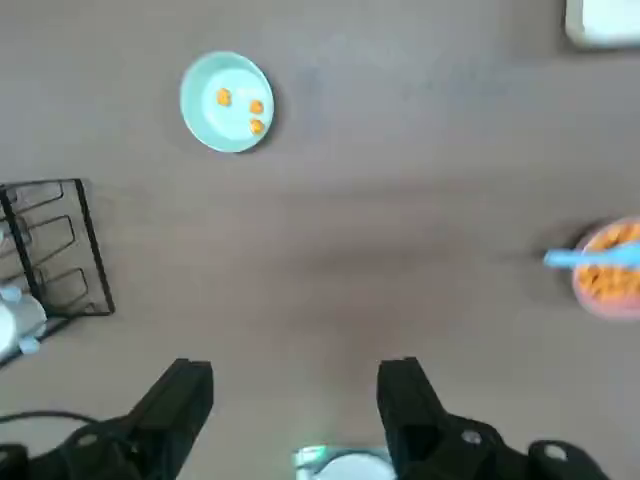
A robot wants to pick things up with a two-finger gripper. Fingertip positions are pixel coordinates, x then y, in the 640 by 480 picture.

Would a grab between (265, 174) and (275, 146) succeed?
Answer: No

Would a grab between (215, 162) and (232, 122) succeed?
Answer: Yes

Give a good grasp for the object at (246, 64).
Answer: [[233, 79], [234, 47]]

